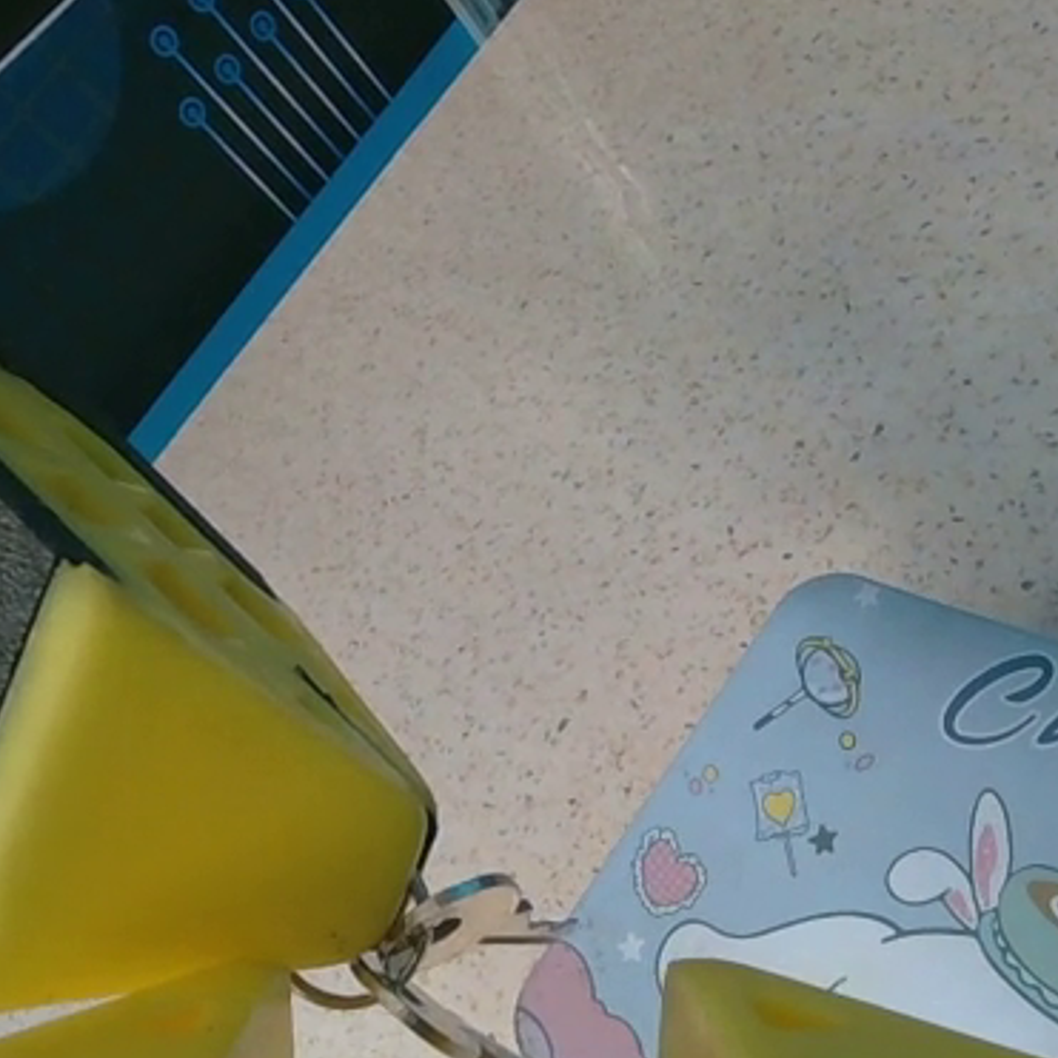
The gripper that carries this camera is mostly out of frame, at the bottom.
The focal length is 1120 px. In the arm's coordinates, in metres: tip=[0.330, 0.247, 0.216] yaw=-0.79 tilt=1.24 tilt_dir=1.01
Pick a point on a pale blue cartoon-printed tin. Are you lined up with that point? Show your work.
Pale blue cartoon-printed tin: pixel (936, 814)
Spot straight below the gripper: below the picture
Error right in the picture: about 0.021 m
Error up in the picture: about 0.072 m
Picture right, in the arm's axes = (cos(yaw), sin(yaw)) = (cos(-0.79), sin(-0.79)) = (0.704, -0.710)
Picture up, in the arm's axes = (-sin(yaw), cos(yaw)) = (0.710, 0.704)
Move = error right * picture right + error up * picture up = 0.021 * (0.704, -0.710) + 0.072 * (0.710, 0.704) = (0.066, 0.036) m
Goal = tip + move = (0.330, 0.247) + (0.066, 0.036) = (0.396, 0.283) m
Length of the move = sqrt(0.066^2 + 0.036^2) = 0.075 m
Lined up (within 0.02 m)? 0.075 >= 0.02, so no
